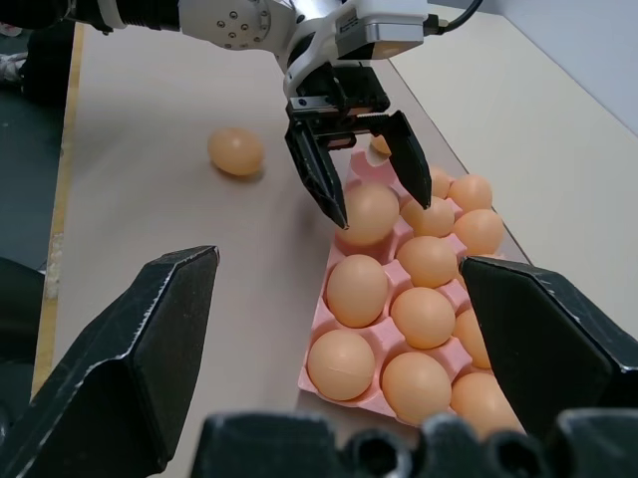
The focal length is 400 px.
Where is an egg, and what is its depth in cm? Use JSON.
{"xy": [370, 212], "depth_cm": 27.6}
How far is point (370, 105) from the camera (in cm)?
27.1
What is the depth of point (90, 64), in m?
0.411
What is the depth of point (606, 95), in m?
0.630
